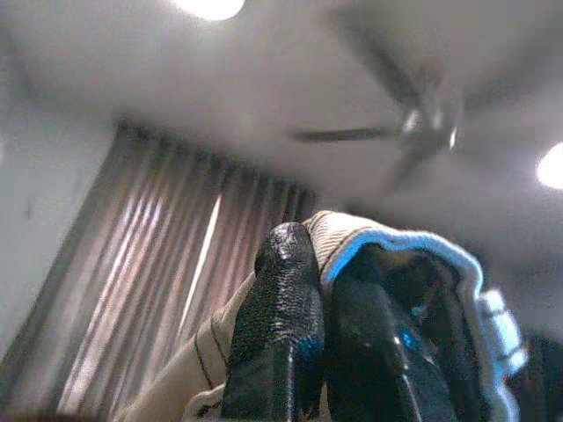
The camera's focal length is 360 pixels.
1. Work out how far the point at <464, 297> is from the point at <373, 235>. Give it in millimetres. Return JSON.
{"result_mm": 31}
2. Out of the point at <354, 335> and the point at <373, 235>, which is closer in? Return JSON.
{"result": "point at <354, 335>"}
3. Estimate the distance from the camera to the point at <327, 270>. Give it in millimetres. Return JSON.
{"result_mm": 75}
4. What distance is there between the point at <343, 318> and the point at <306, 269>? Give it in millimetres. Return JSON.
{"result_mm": 12}
